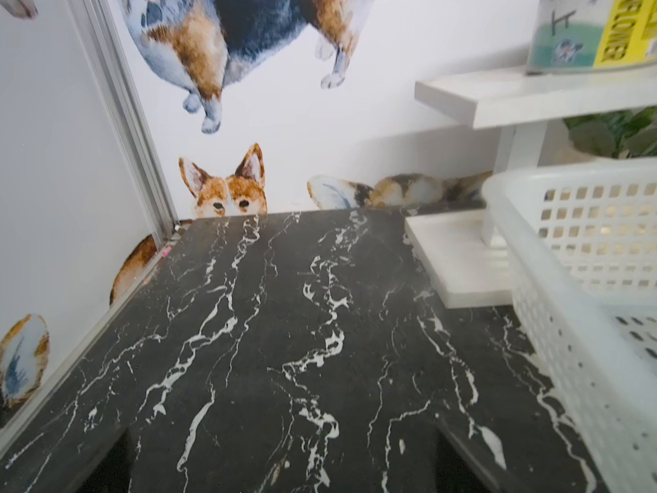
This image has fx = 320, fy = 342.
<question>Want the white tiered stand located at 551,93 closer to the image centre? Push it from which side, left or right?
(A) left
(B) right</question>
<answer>B</answer>
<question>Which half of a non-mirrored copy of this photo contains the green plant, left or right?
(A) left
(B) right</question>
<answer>B</answer>
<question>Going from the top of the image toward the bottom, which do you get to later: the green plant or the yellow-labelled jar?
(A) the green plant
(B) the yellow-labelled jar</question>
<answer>A</answer>
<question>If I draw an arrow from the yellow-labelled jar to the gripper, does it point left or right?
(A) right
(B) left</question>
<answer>B</answer>
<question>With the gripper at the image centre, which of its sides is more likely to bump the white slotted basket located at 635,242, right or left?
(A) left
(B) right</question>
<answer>B</answer>
